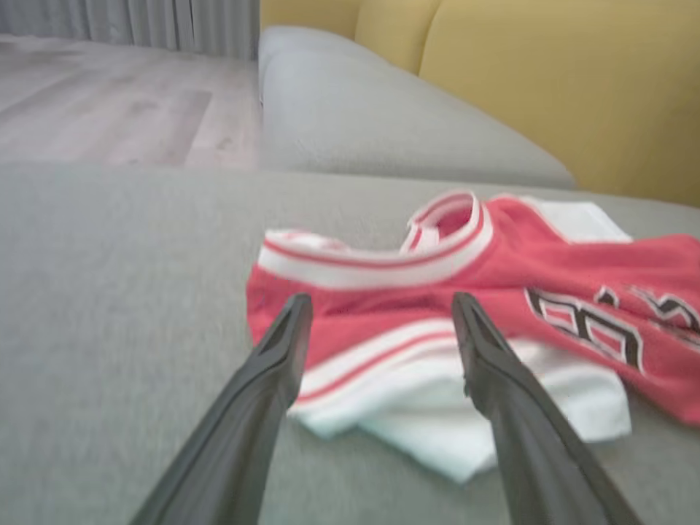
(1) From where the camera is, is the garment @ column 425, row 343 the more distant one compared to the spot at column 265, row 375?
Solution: yes
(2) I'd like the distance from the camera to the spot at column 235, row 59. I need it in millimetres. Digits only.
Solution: 3143
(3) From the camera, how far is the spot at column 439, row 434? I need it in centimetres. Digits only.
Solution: 12.8
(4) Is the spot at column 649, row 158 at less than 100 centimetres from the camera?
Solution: yes
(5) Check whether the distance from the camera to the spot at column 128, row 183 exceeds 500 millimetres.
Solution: no
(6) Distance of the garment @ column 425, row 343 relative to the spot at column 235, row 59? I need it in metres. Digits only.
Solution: 3.616
